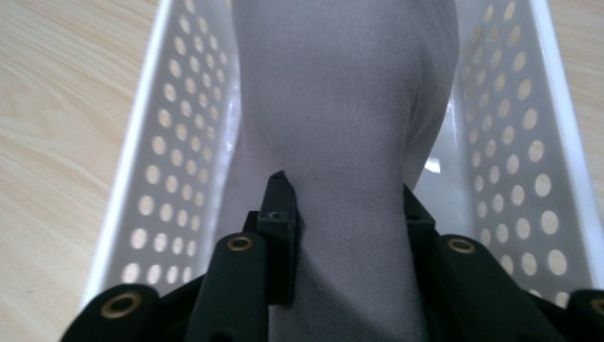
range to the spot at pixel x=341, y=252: 7.1 cm
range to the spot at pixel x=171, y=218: 15.3 cm
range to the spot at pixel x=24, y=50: 26.1 cm
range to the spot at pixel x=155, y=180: 14.0 cm
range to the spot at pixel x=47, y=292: 19.0 cm
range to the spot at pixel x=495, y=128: 15.6 cm
